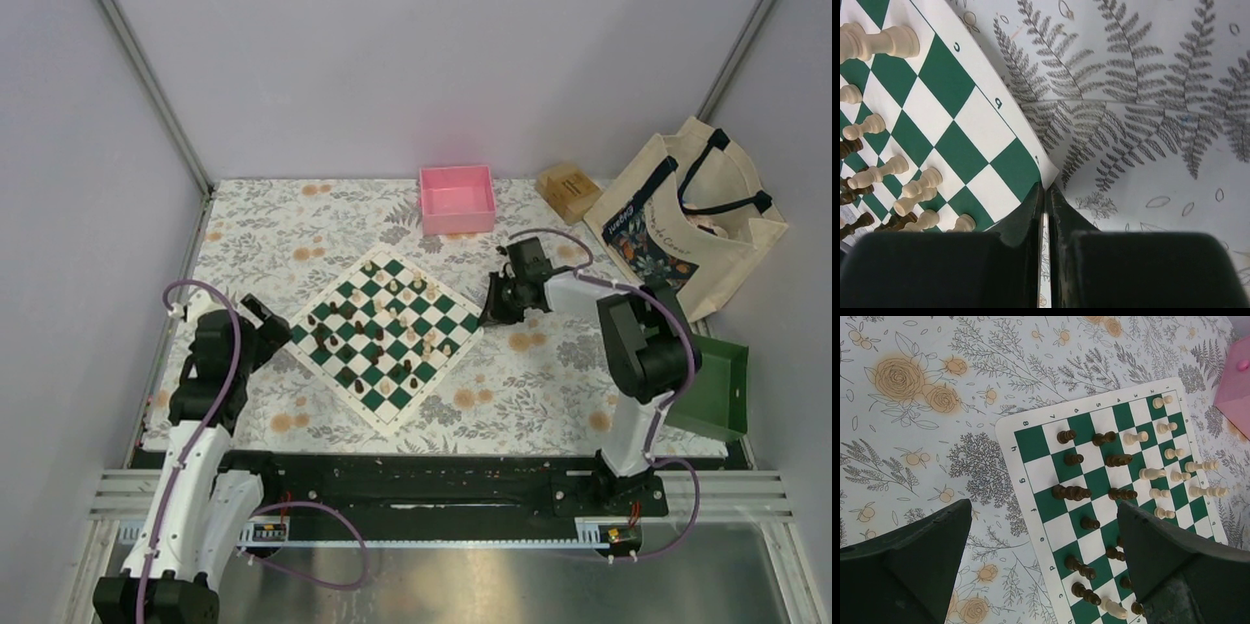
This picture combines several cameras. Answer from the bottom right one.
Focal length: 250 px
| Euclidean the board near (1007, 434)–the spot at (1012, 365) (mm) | 81 |
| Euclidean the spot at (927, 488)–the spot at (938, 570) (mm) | 156 |
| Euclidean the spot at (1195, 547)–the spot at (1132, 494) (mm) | 262 |
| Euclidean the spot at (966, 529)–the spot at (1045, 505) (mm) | 162 |
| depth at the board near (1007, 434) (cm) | 28.2 |
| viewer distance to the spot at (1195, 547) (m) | 0.073 |
